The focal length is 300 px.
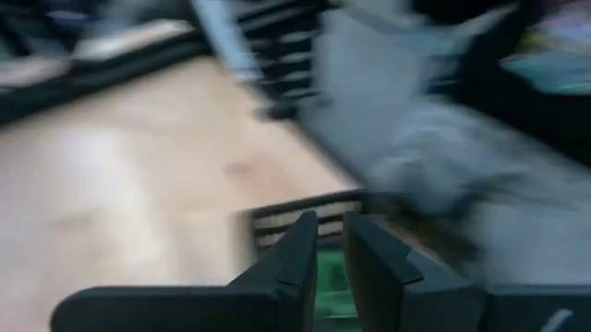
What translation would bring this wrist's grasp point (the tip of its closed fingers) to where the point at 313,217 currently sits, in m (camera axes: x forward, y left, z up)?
(-0.009, 0.005, 0.003)

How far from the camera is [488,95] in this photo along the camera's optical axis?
1.870ft

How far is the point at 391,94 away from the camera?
5.597ft

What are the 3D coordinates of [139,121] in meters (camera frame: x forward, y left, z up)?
(0.397, 0.211, 0.064)

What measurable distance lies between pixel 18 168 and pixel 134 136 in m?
0.132

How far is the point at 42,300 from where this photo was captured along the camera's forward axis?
251mm

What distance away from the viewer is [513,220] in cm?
51.1

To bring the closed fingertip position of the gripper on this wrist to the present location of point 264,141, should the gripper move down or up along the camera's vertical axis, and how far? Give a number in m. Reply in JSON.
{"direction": "up", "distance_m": 0.053}

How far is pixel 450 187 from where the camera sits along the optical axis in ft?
1.874

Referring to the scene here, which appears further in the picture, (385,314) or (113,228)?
(113,228)

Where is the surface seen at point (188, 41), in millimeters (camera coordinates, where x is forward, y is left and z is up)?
(501, 184, 216)

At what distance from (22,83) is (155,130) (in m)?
0.226

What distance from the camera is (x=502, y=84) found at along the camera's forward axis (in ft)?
1.781

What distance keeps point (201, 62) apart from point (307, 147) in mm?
260

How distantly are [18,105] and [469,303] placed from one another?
54.1 centimetres

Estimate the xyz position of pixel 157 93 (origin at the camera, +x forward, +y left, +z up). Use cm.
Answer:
(43.5, 20.5, 11.1)

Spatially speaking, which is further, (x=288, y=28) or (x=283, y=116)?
(x=288, y=28)

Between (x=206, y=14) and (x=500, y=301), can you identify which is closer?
(x=500, y=301)

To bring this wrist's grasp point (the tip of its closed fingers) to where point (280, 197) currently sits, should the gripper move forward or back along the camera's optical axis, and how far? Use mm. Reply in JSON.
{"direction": "forward", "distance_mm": 202}

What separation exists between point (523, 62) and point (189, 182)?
582 millimetres

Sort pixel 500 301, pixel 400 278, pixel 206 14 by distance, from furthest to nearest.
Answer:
pixel 206 14 > pixel 400 278 > pixel 500 301

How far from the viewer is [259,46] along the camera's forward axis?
0.547 meters

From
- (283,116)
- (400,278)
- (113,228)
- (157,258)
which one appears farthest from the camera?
(283,116)

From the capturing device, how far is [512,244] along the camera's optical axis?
493 millimetres

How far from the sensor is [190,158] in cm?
35.2

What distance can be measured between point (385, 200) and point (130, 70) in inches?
16.66

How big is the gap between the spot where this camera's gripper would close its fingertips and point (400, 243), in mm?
36
